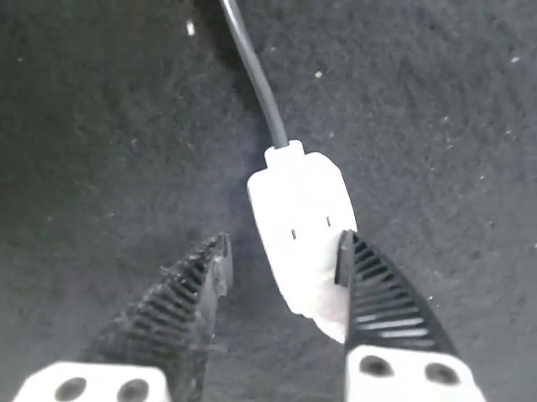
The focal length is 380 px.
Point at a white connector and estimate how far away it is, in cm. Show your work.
Position in the image: (299, 196)
Edges: (267, 257), (356, 228)
Apparent size = sqrt((356 - 267)**2 + (257 - 228)**2) = 94 px
Physical size ~ 3.0 cm
Distance = focal length * physical size / apparent size = 380 * 3.0 / 94 = 12.1 cm
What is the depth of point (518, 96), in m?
0.124
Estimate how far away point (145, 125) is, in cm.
12.1
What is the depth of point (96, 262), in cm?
14.1
